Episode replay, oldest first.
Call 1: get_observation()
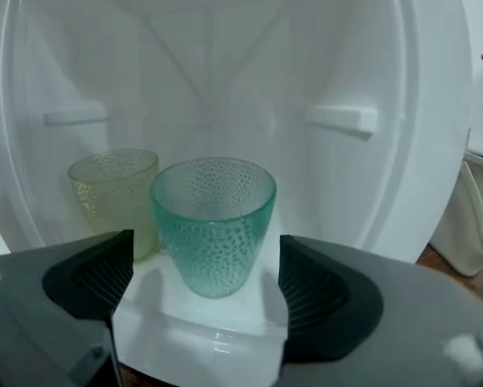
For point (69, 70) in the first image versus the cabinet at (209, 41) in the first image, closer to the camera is point (69, 70) in the first image.
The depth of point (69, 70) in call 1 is 81 millimeters.
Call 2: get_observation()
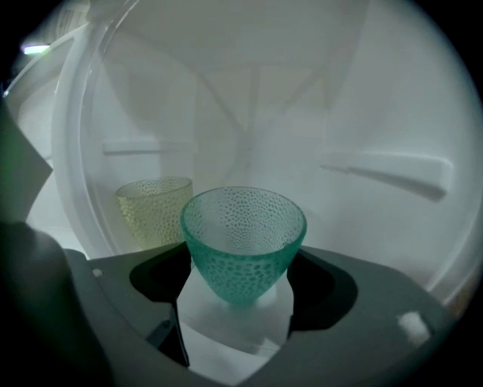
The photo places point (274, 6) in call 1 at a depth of 122 millimeters.
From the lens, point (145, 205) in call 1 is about 138 millimeters away.
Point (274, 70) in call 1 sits 166 millimeters from the camera.
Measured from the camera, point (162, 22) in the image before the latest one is 134 millimeters away.
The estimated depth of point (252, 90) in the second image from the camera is 137 millimeters.
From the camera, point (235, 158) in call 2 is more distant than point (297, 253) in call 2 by 119 millimeters.
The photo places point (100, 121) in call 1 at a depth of 137 millimeters.
